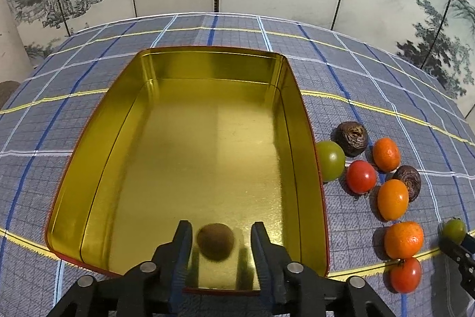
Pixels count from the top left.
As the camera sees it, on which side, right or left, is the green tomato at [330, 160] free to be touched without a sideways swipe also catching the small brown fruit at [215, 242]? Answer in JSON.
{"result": "right"}
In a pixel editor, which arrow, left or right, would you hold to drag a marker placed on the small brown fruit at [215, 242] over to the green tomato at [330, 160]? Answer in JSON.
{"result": "right"}
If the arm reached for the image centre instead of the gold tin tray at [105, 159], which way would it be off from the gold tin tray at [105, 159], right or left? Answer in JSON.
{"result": "right"}
